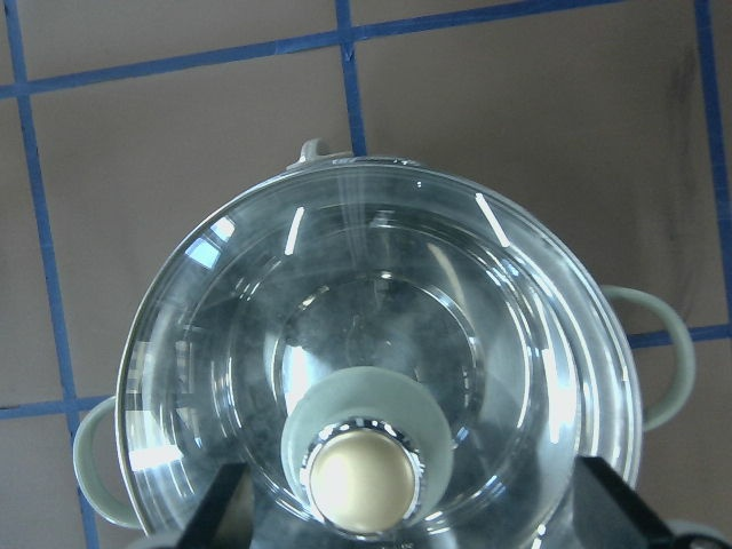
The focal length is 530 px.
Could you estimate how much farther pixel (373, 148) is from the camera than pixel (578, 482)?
23.0 cm
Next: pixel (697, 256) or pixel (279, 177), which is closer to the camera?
pixel (279, 177)
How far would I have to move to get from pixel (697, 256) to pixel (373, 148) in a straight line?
23.5 cm
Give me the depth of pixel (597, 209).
36.4 cm
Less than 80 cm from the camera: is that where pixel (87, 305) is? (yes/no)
yes
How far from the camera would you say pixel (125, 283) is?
38.9 cm
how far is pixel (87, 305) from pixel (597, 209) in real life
37.4 cm
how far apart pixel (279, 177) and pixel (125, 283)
20.9 cm
